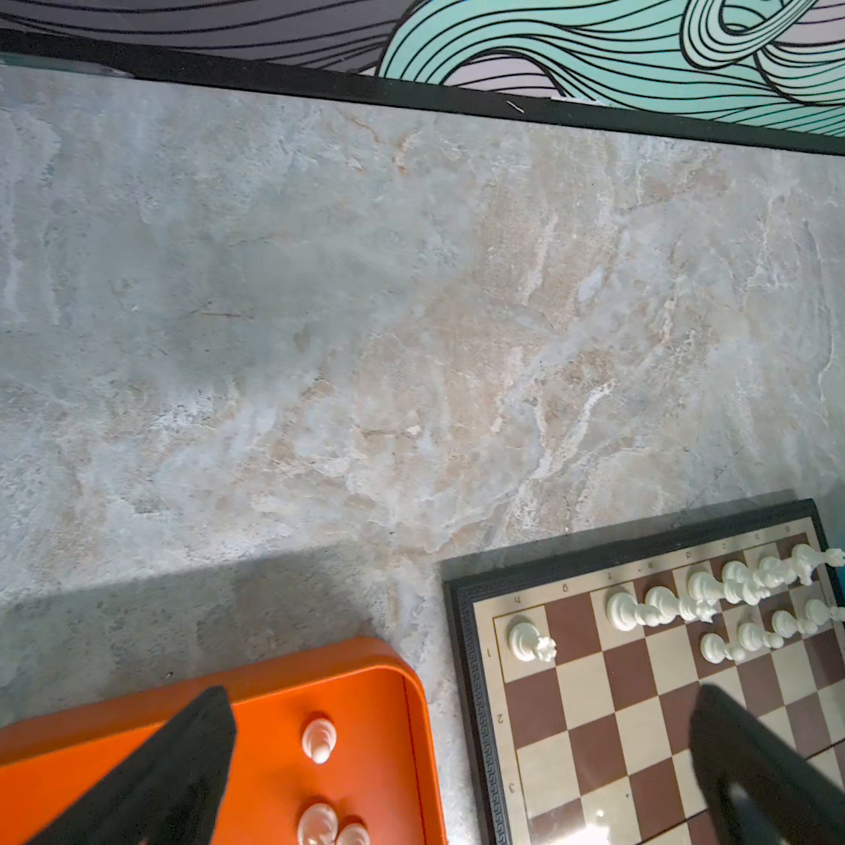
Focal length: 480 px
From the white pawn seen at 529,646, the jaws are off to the left as seen in the photo.
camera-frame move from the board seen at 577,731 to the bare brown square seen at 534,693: 23 millimeters left, 21 millimeters up and 3 millimeters back
